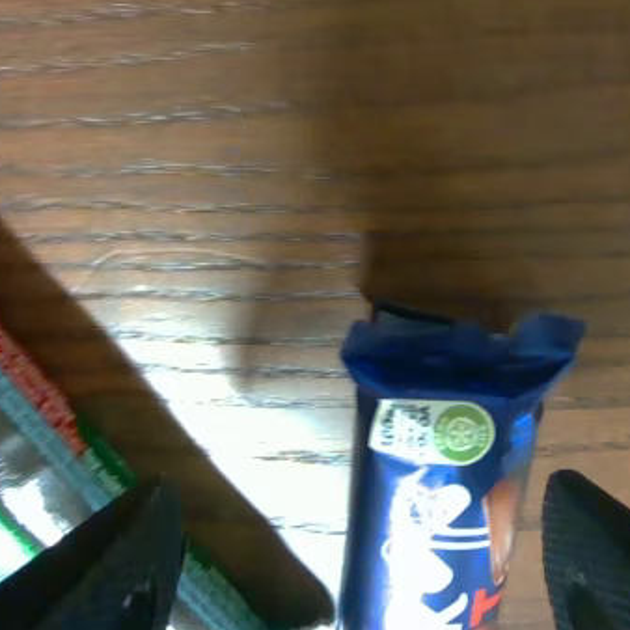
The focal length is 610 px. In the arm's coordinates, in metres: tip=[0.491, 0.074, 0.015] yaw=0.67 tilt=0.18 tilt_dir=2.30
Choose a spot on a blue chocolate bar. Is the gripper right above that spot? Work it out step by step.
Blue chocolate bar: at (437, 506)
Where the gripper would land: (353, 485)
Error right in the picture ≈ 0.014 m
Error up in the picture ≈ -0.001 m
Picture right, in the arm's axes = (cos(yaw), sin(yaw)) = (cos(0.67), sin(0.67)) = (0.784, 0.621)
Picture up, in the arm's axes = (-sin(yaw), cos(yaw)) = (-0.621, 0.784)
Move = error right · picture right + error up · picture up = 0.014 · (0.784, 0.621) + (-0.001) · (-0.621, 0.784) = (0.012, 0.008) m
New position = tip + move = (0.491, 0.074) + (0.012, 0.008) = (0.503, 0.082) m
Length of the move = √(0.012² + 0.008²) = 0.014 m
Lined up (within 0.02 m)? 0.014 < 0.02, so yes
